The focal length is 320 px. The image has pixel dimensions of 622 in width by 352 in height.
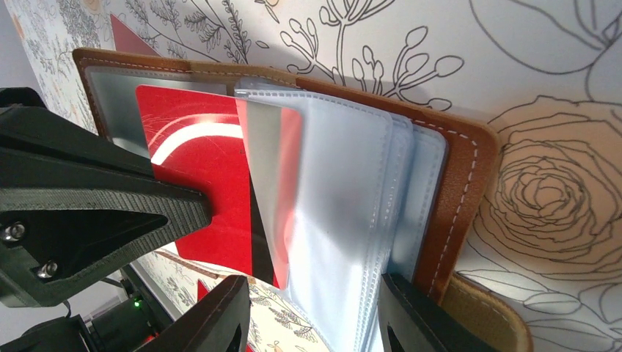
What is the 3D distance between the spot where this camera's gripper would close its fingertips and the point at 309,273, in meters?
0.018

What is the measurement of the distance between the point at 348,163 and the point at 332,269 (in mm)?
39

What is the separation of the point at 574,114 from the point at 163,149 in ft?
0.359

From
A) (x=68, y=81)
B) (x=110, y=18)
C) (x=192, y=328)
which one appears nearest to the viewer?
(x=192, y=328)

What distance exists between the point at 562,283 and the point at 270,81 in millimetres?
92

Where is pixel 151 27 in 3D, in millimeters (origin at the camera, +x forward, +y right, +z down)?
(153, -79, -74)

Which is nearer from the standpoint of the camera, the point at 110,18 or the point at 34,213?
the point at 34,213

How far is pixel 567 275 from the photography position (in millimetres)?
65

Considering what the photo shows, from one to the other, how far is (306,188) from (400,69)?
0.045 meters

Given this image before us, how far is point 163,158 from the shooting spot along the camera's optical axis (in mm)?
109

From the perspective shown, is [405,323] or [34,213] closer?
[405,323]

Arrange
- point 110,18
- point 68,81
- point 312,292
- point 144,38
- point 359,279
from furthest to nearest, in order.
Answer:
point 68,81 > point 110,18 > point 144,38 > point 312,292 > point 359,279

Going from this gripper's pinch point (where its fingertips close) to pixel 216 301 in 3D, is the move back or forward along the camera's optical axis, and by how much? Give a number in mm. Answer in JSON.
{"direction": "back", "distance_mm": 22}

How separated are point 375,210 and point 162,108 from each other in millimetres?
71

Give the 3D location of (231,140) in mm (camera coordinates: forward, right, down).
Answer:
(102, -26, -12)

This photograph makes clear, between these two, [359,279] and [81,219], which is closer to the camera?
[359,279]

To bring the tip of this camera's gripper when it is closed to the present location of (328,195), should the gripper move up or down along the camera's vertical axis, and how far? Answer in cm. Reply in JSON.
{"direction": "up", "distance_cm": 2.9}

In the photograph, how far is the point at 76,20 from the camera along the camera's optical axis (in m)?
0.228

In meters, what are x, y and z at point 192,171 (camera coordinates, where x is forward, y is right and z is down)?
(0.112, -0.043, -0.003)

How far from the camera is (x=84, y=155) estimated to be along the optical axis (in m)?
0.114

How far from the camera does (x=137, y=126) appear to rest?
0.121m

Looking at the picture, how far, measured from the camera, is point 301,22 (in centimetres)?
8.9

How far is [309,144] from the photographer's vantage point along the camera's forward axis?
3.60 inches

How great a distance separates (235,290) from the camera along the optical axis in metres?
0.081

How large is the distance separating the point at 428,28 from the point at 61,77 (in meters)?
0.402

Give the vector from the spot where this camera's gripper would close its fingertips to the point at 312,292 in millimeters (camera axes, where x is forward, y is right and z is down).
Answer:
(21, -2, 8)

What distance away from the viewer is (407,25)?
6.9 cm
